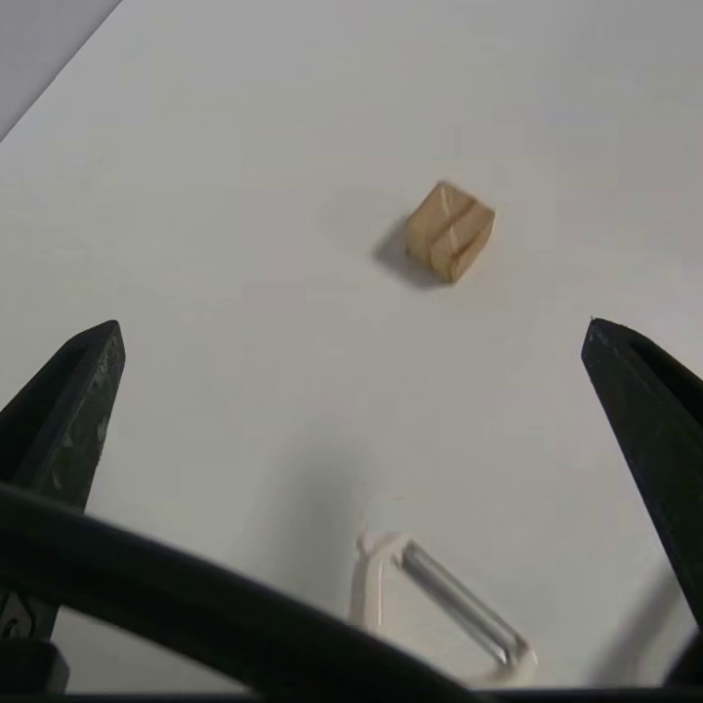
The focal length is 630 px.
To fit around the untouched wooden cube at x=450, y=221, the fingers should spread 29 mm.
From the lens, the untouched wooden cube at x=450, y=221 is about 236 mm away.
